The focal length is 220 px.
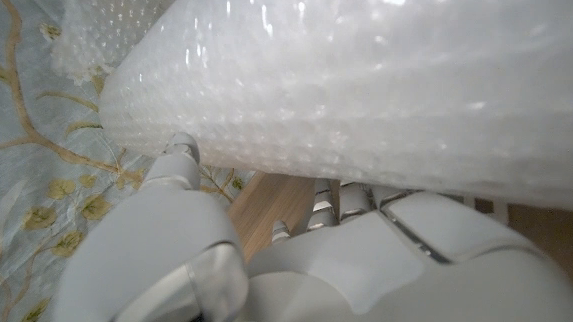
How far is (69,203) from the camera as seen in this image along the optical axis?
295 mm

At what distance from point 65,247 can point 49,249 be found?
1.4 cm

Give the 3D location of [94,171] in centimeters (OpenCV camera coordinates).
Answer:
(-27.7, 1.5, 32.0)

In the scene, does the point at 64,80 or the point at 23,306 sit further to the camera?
the point at 64,80

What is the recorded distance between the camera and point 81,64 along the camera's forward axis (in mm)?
341

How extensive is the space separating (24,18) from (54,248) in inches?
11.38

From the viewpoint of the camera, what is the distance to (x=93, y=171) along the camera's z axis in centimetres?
31.9

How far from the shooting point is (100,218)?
1.027ft

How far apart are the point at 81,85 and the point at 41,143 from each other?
3.71 inches

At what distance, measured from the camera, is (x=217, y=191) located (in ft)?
1.43

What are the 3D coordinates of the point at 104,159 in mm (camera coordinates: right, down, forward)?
(-271, -1, 330)

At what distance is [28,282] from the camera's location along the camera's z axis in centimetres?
25.8

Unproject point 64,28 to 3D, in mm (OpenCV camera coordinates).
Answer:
(-329, -179, 339)

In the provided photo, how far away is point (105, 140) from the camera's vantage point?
336 mm

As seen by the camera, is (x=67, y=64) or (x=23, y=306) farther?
(x=67, y=64)

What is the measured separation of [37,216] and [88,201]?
50mm

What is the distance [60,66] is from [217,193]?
0.933 feet

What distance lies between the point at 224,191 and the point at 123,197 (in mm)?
166

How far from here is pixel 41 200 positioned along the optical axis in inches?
10.96

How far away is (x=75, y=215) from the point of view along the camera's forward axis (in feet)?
0.97
